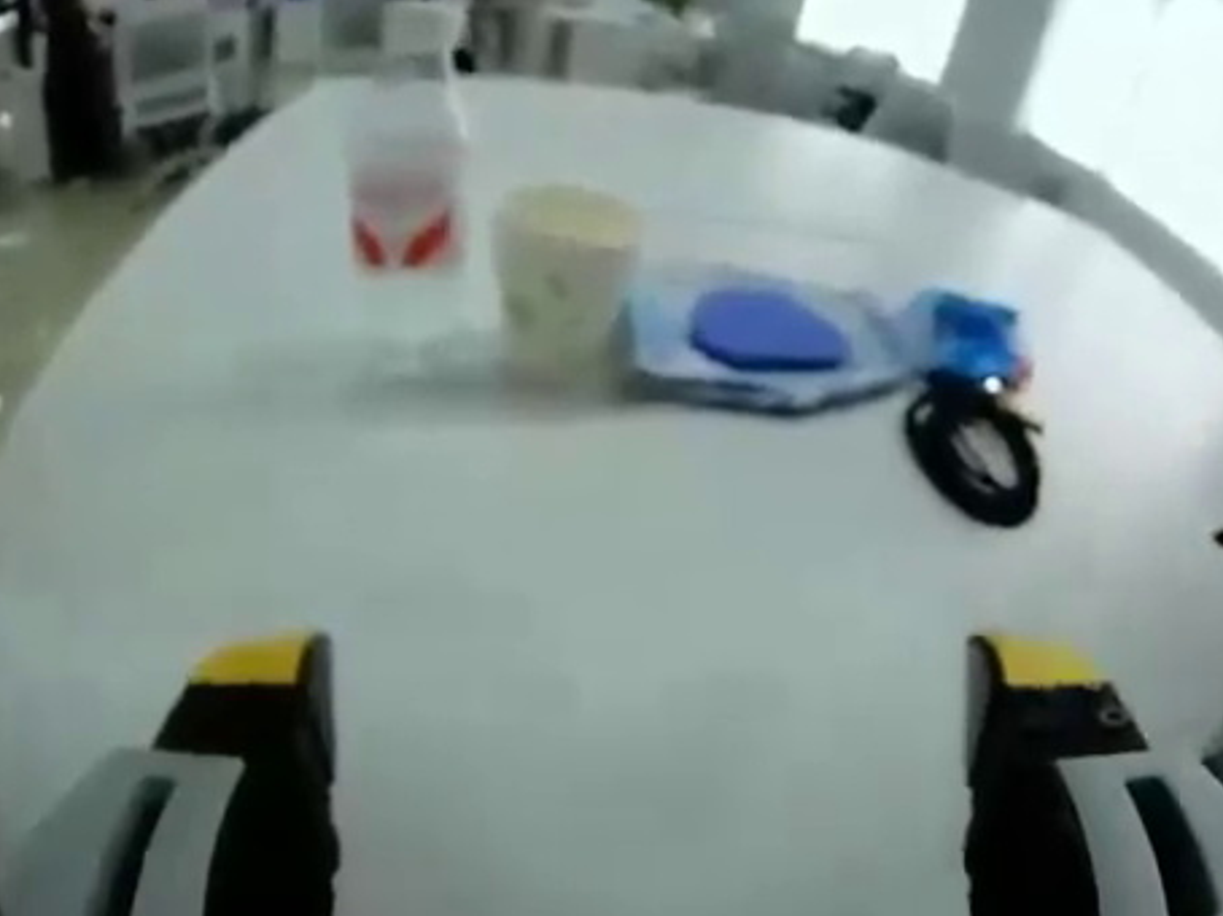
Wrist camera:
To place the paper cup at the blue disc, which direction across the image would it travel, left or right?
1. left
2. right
2
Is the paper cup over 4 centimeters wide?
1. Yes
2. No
1
